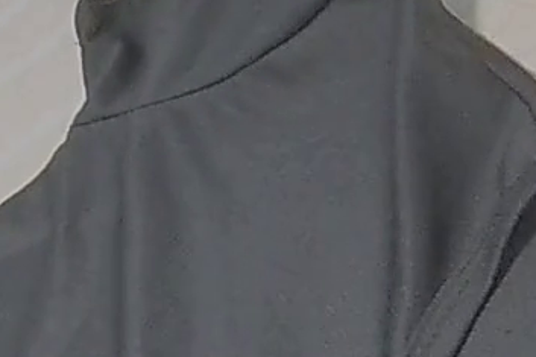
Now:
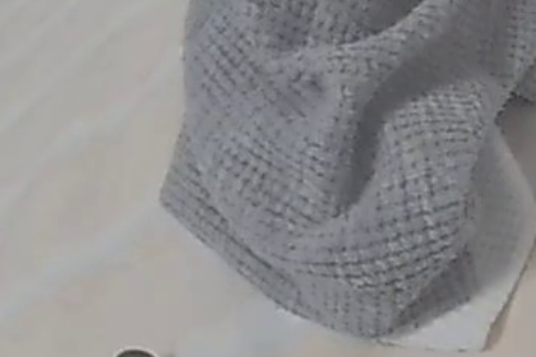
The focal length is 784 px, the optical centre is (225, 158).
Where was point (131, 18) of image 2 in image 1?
out of view
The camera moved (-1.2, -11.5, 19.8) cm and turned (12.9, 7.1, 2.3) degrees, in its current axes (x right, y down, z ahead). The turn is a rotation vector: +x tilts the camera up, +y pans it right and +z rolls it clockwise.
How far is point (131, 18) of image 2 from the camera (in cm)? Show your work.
Same point in image 1: out of view, so can't triangulate
Depth by eye ≈ 39.2 cm
